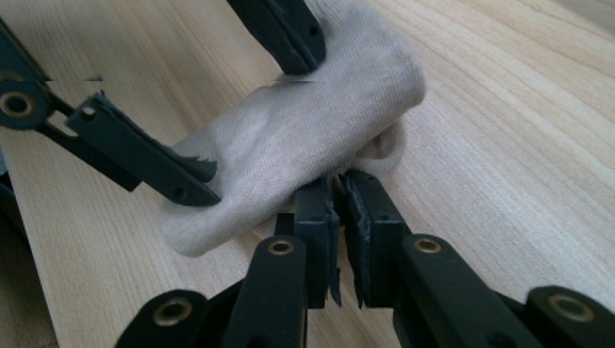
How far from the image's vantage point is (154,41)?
0.164m

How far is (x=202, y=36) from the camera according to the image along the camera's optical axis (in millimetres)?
159

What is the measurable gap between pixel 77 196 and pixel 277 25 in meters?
0.118

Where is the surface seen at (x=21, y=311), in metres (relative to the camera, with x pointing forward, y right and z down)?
(0.153, -0.139, 0.067)

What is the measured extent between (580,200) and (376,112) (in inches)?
3.23

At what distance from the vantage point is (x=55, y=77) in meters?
0.166

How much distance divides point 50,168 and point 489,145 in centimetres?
19.0

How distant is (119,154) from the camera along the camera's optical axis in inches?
2.83

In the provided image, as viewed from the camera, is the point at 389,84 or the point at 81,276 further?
the point at 81,276

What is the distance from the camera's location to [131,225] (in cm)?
12.9

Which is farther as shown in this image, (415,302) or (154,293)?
(154,293)

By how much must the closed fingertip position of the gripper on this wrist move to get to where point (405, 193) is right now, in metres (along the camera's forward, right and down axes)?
(0.003, 0.027, 0.001)

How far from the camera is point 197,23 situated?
163mm

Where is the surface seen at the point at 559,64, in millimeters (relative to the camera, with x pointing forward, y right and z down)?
(123, 99, -43)

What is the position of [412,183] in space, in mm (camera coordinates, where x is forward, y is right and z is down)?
(116, 39, 4)

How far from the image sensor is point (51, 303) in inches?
4.85

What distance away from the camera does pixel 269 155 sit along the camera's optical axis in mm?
86

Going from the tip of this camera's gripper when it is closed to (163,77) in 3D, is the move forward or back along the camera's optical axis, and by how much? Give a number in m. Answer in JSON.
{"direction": "forward", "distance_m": 0.042}

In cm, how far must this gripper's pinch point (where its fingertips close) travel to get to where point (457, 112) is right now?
6.0

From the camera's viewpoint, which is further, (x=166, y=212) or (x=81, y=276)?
(x=81, y=276)

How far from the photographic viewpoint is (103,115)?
0.221 feet

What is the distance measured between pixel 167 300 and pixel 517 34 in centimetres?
15.8

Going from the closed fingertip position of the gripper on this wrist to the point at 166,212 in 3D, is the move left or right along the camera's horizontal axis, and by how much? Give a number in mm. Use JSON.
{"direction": "left", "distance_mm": 51}

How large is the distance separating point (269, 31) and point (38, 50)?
165 mm

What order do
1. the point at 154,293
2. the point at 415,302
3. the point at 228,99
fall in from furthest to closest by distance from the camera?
1. the point at 228,99
2. the point at 154,293
3. the point at 415,302

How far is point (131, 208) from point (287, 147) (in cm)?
8.7

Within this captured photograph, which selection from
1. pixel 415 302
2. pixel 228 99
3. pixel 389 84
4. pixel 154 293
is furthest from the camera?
pixel 228 99
